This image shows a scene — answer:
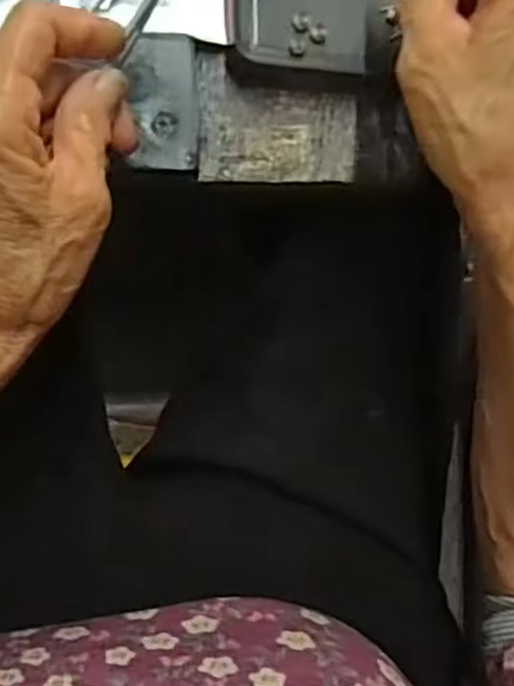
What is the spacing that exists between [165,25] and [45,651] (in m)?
0.266

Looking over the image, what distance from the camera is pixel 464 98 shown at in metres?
0.274

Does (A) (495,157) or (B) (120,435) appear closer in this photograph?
(A) (495,157)

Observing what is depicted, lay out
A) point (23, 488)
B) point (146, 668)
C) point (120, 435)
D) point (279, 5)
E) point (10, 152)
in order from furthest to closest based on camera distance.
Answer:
point (120, 435), point (23, 488), point (279, 5), point (146, 668), point (10, 152)

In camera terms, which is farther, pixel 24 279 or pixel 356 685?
pixel 356 685

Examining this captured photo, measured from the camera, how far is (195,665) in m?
0.295

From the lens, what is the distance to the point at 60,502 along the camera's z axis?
0.407 m

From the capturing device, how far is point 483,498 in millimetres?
361

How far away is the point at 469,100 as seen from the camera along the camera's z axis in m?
0.274

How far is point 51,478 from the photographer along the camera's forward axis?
40.3 centimetres

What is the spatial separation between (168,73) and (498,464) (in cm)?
22.0

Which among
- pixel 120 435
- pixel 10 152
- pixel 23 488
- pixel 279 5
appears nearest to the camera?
pixel 10 152

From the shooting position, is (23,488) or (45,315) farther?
(23,488)

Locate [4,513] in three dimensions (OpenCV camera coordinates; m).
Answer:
(-0.133, 0.090, 0.384)

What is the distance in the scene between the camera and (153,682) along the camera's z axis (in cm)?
28.8

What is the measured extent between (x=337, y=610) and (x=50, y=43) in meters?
0.345

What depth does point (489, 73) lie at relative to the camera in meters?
0.273

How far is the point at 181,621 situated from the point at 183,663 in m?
0.025

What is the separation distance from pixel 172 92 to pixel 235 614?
22.1 cm

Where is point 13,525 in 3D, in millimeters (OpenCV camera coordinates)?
(-130, 97, 388)

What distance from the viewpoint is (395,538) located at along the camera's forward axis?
17.82 inches

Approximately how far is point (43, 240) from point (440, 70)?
0.487 ft

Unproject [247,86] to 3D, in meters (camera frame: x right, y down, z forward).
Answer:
(-0.005, -0.112, 0.338)
